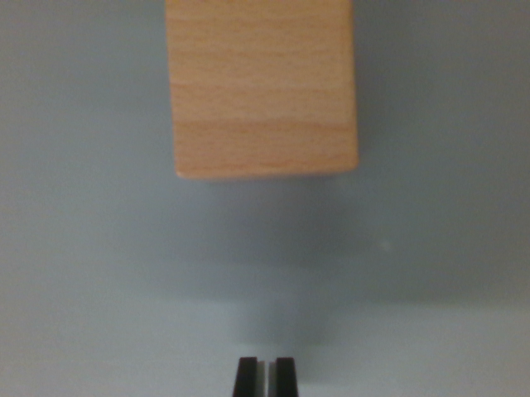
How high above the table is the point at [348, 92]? about 1.6 inches
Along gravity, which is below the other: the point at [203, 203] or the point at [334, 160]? the point at [203, 203]
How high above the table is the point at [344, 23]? about 1.6 inches
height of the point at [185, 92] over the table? about 1.6 inches
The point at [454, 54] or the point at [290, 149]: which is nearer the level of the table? the point at [454, 54]
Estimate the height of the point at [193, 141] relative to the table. about 1.6 inches
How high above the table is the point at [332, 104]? about 1.6 inches
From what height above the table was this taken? about 6.3 inches
